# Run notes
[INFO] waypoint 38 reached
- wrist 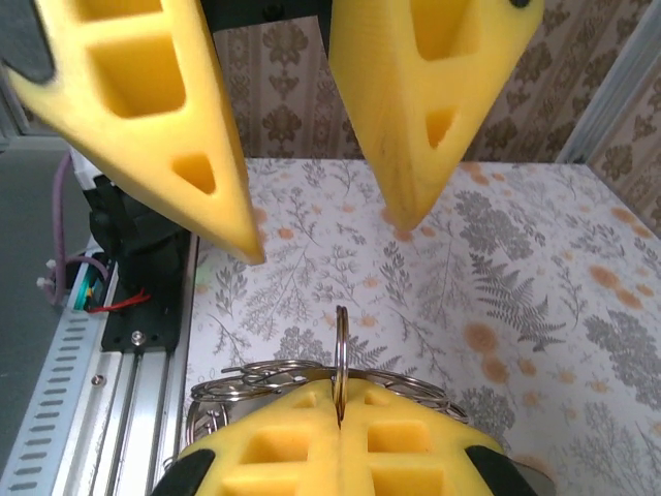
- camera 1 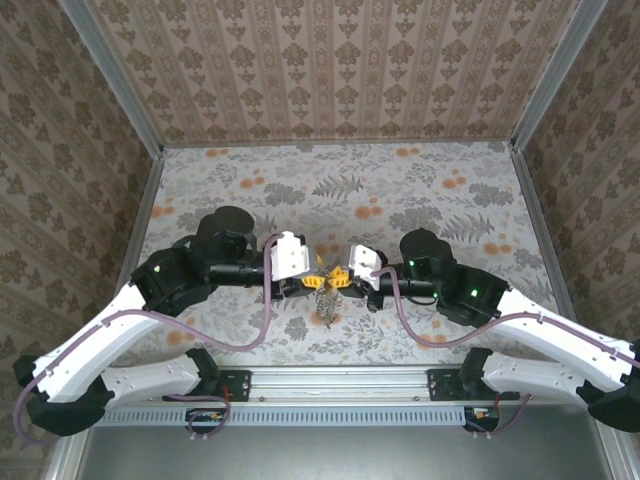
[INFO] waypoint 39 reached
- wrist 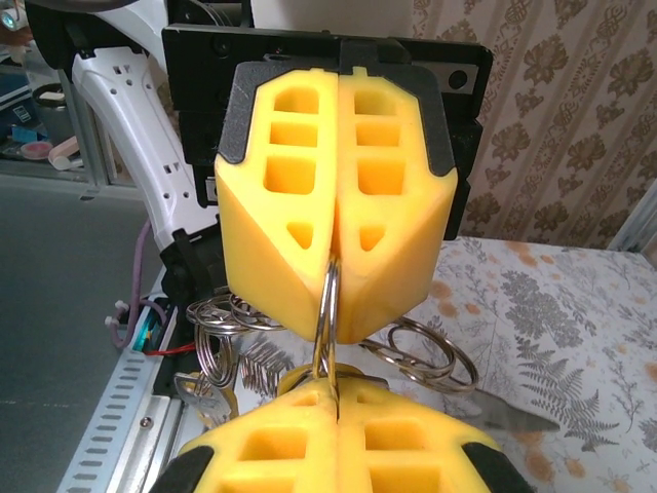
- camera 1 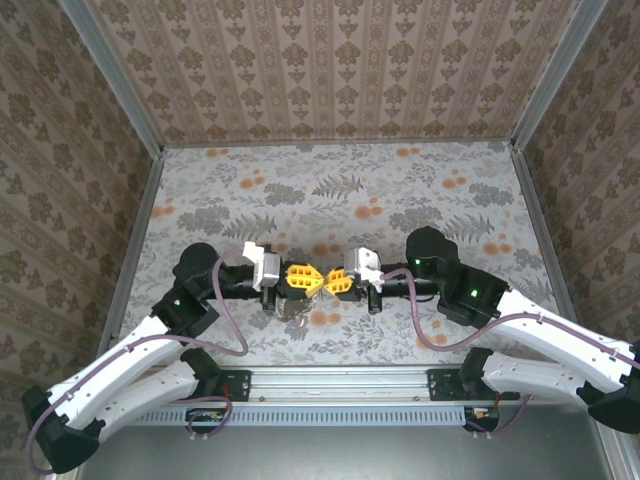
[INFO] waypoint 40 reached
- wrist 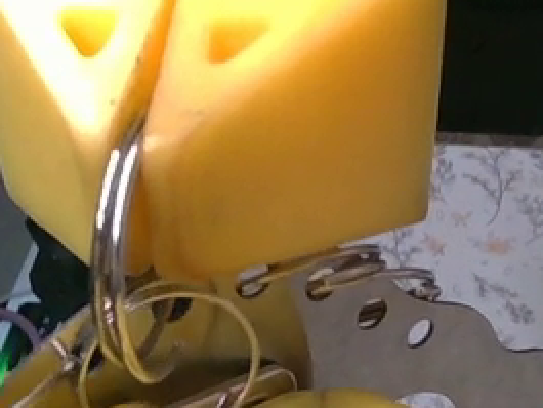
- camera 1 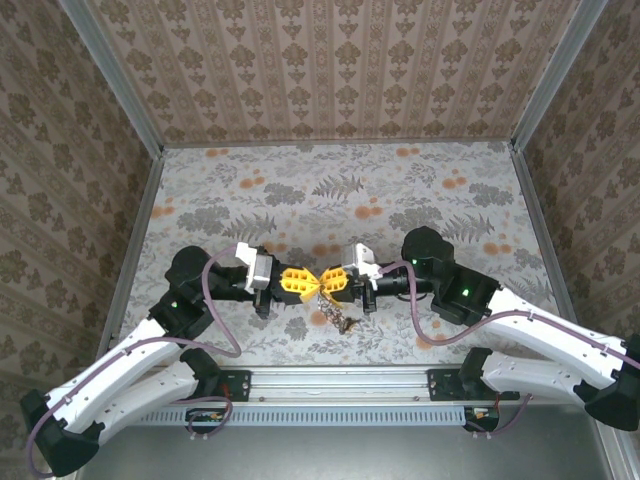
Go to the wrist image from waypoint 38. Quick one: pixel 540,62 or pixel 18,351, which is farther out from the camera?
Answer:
pixel 540,62
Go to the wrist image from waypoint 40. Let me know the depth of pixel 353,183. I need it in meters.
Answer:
0.077 m
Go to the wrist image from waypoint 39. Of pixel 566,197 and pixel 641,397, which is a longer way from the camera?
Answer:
pixel 566,197
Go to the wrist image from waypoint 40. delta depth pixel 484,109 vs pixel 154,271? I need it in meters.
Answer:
0.066 m
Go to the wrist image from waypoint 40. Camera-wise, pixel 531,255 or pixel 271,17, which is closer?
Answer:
pixel 271,17
